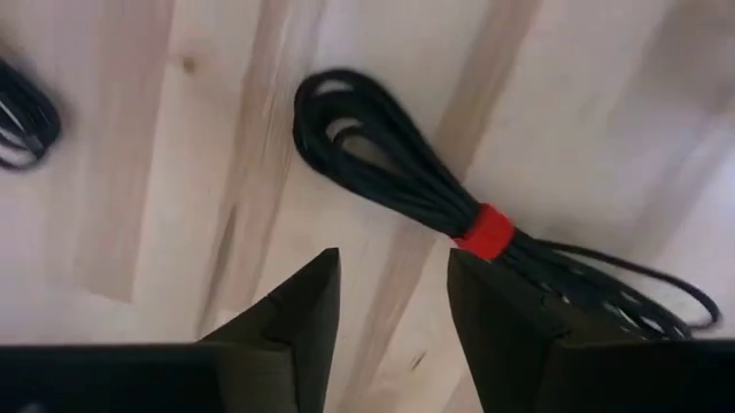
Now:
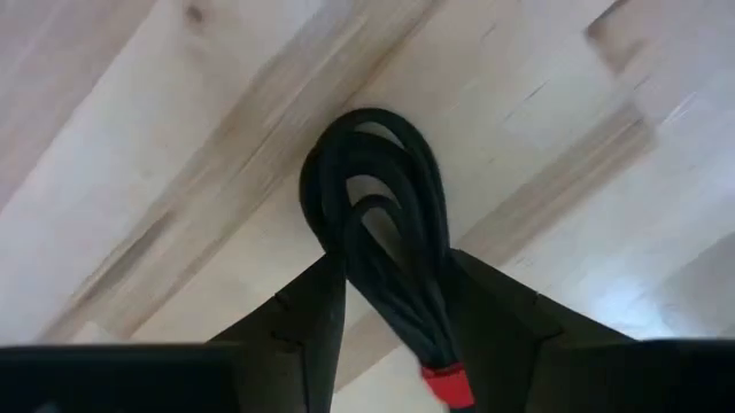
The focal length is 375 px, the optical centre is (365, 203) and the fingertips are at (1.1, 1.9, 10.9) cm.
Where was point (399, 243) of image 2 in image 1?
[387, 158]
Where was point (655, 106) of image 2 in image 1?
out of view
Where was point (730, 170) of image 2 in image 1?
out of view
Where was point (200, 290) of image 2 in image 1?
[280, 253]
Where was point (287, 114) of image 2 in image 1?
[274, 102]
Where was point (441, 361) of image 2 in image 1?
[464, 228]
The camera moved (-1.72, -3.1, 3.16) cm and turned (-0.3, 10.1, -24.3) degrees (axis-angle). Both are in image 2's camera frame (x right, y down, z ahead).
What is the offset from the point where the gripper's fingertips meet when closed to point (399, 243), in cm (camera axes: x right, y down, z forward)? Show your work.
Same point in image 1: (387, 158)
Lens distortion: small
Without the rotation = (387, 158) rotated by (0.3, -10.1, 24.3) degrees = (340, 155)
Parallax in y = 155 - 243 = -88 px
Pixels from centre = 155 - 203 = -48 px
Depth = (focal length * move down - pixels from centre * move ahead) / parallax = (375 * (-3.1) - (-48) * 3.16) / (-88) = (-1162.5 - (-151.68)) / (-88) = -1010.82 / (-88) = 11.5 cm
Right of the camera = (x - centre x) * depth / focal length = (399 - 365) * 11.5 / 375 = 1.0 cm
Down from the camera = (y - centre y) * depth / focal length = (243 - 203) * 11.5 / 375 = 1.2 cm
Offset = (right, down, depth) - fingertips = (1.0, 1.2, 11.5) - (1.1, 1.9, 10.9) = (-0.1, -0.7, 0.6) cm
Would closing now pinch that exact spot? maybe
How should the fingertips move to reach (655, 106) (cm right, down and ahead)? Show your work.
Same point in image 1: out of view, so can't triangulate
Depth ≈ 10.1 cm
Right of the camera = (x - centre x) * depth / focal length = (655 - 365) * 10.1 / 375 = 7.8 cm
Down from the camera = (y - centre y) * depth / focal length = (106 - 203) * 10.1 / 375 = -2.6 cm
Offset = (right, down, depth) - fingertips = (7.8, -2.6, 10.1) - (1.1, 1.9, 10.9) = (6.7, -4.5, -0.8) cm
Would closing now pinch that exact spot? no
